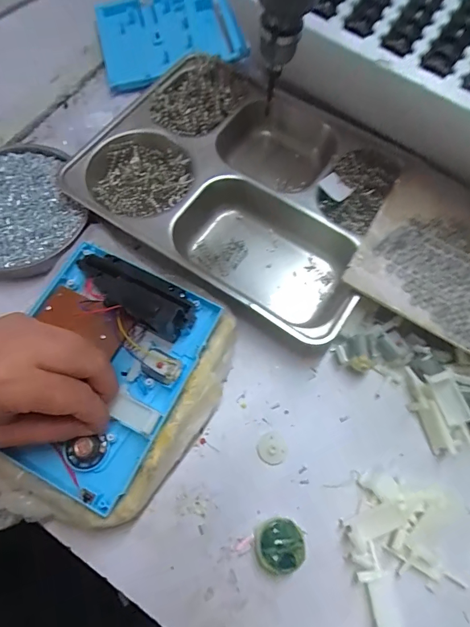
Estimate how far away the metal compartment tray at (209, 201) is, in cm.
37.1
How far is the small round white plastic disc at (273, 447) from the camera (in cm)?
30.1
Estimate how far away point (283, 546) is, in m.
0.262
